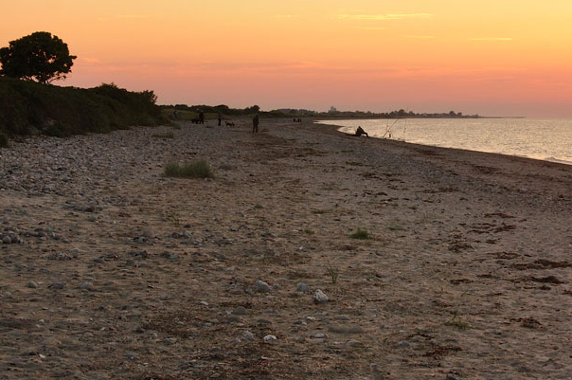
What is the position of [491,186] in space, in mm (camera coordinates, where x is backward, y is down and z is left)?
(-30762, -130, -9034)

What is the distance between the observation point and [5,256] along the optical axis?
40.9 feet

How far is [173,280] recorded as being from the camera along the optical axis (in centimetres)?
1161

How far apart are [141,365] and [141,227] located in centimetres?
826

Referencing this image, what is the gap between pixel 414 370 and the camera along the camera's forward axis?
8022 millimetres

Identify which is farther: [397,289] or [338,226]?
[338,226]

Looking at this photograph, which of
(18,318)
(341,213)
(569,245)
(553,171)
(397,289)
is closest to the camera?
(18,318)

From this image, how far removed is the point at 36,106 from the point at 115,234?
37367 mm

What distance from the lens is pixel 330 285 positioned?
1172cm

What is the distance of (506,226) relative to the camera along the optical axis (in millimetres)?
19410

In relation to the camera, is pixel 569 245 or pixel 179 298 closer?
pixel 179 298

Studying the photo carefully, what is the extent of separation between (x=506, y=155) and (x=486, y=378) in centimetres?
5248

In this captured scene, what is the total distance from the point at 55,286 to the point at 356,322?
170 inches

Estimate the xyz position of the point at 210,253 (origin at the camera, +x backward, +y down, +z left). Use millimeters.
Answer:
(-13786, 1162, 1367)

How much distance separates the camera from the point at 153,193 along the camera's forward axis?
21.8 metres

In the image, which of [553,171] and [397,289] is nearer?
[397,289]

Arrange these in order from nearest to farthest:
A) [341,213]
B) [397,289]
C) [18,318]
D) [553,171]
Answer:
[18,318] → [397,289] → [341,213] → [553,171]

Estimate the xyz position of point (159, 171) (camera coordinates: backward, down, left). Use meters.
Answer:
(-28.85, -0.79, 4.87)

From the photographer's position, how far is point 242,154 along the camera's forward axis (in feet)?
137

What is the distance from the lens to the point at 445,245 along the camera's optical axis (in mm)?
15971

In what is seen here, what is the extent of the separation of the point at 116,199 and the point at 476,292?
37.2 feet

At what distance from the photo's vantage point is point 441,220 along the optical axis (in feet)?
66.0

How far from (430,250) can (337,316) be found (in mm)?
5825
